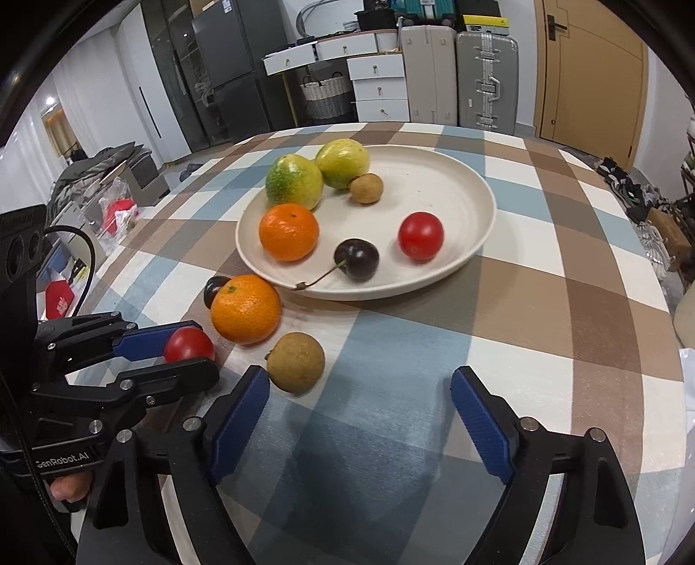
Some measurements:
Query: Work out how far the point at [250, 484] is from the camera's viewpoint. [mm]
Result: 101
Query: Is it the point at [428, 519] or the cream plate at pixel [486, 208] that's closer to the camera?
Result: point at [428, 519]
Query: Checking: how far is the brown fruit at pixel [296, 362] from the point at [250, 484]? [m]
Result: 0.070
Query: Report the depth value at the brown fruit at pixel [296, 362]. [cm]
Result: 11.4
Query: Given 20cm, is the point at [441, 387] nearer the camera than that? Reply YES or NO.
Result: YES
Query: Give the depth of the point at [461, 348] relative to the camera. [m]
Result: 0.132
